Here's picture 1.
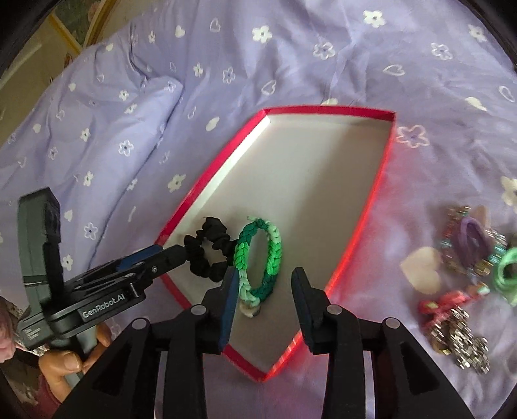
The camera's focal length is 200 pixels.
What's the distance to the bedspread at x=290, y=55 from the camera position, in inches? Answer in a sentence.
The distance from the camera to the bedspread at x=290, y=55 is 12.4 inches.
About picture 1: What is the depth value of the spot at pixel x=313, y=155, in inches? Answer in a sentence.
Relative to the camera, the spot at pixel x=313, y=155 sits at a depth of 8.9 inches.
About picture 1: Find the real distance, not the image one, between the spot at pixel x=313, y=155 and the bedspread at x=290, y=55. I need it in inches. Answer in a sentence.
The spot at pixel x=313, y=155 and the bedspread at x=290, y=55 sit about 10.4 inches from each other.
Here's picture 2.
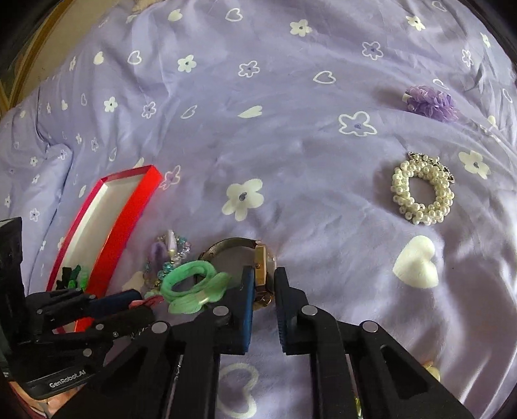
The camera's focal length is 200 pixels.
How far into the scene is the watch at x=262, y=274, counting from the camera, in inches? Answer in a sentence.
Measured from the camera, the watch at x=262, y=274 is 4.5 inches away.
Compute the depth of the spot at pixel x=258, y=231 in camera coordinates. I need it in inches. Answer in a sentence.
The spot at pixel x=258, y=231 lies at roughly 5.9 inches from the camera.
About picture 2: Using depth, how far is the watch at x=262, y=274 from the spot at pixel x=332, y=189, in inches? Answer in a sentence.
The direct distance between the watch at x=262, y=274 and the spot at pixel x=332, y=189 works out to 3.3 inches.
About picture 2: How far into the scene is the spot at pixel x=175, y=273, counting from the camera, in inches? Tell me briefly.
The spot at pixel x=175, y=273 sits 5.2 inches from the camera.
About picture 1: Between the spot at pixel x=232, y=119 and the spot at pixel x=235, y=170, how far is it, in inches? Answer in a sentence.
The Euclidean distance from the spot at pixel x=235, y=170 to the spot at pixel x=232, y=119 measures 6.2 inches.
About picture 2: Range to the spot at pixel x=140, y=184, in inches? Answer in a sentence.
Along the camera's viewing axis, the spot at pixel x=140, y=184 is 9.2 inches out.
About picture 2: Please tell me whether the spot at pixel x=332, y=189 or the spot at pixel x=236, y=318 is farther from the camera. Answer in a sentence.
Of the spot at pixel x=332, y=189 and the spot at pixel x=236, y=318, the camera is farther from the spot at pixel x=332, y=189.
